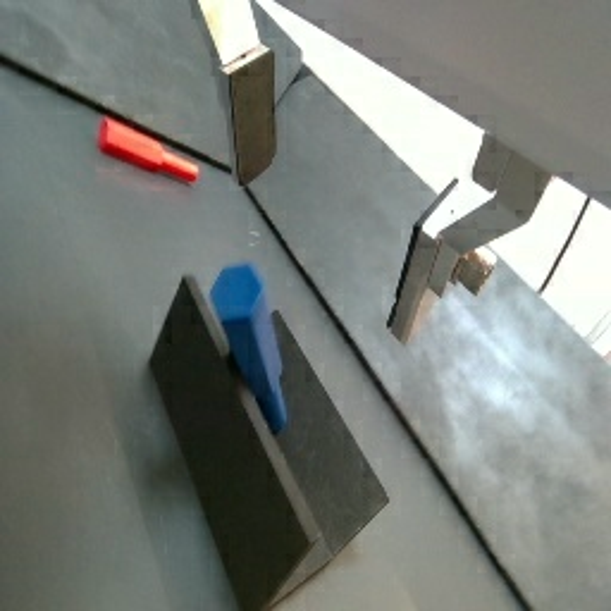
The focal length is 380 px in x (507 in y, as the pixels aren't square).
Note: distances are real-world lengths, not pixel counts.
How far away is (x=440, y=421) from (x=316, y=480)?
187mm

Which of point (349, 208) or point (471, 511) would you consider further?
point (349, 208)

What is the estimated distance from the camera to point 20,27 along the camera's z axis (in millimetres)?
331

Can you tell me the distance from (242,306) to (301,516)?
0.214 feet

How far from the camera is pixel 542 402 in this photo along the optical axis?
0.354 meters

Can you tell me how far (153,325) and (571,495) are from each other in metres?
0.354

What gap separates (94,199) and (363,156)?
1.173 feet

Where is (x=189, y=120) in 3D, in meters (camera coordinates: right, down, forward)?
(-0.136, -0.177, 0.467)

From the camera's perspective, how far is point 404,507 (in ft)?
0.920

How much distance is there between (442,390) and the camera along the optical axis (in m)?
0.366

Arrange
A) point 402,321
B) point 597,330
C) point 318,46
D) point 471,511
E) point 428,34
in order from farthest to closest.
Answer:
point 318,46
point 597,330
point 471,511
point 402,321
point 428,34

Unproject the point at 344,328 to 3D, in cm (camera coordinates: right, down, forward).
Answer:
(5.1, 1.6, 40.7)

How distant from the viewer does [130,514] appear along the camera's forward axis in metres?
0.156

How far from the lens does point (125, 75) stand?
1.320ft

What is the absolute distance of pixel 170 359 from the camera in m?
0.202

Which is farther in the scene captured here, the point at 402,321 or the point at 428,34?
the point at 402,321

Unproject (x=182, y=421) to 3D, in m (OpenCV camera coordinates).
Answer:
(-0.060, 0.044, 0.192)

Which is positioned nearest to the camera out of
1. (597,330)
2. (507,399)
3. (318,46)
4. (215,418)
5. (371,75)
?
(215,418)

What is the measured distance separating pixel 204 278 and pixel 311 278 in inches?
6.25

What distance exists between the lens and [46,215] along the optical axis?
24.1 cm

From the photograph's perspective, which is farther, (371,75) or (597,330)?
(371,75)

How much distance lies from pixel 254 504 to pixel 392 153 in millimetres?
454

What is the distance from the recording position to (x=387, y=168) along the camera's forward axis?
509mm
